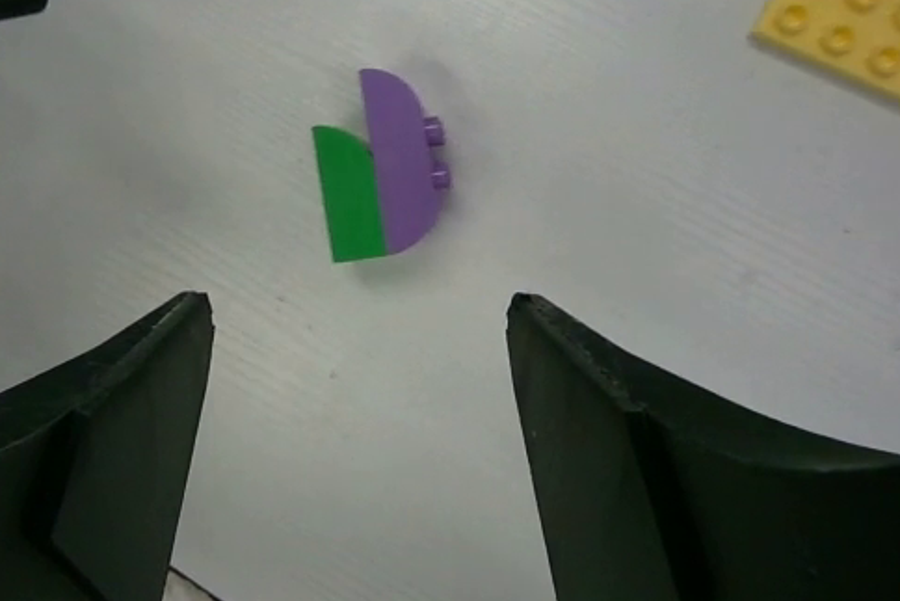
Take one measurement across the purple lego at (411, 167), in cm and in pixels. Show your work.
Actual size ≈ 5.3 cm
Endpoints: (397, 77), (422, 236)
Size in the image = √((422 − 397)² + (236 − 77)²) = 161 px
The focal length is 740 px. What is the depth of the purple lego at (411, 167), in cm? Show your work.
Distance = focal length × actual size ÷ size in the image = 740 × 5.3 ÷ 161 = 24.4 cm
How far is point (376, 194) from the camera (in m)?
0.245
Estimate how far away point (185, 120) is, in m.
0.290
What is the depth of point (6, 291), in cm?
30.7
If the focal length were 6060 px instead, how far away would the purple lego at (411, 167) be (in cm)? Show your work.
Distance = focal length × actual size ÷ size in the image = 6060 × 5.3 ÷ 161 = 199.5 cm
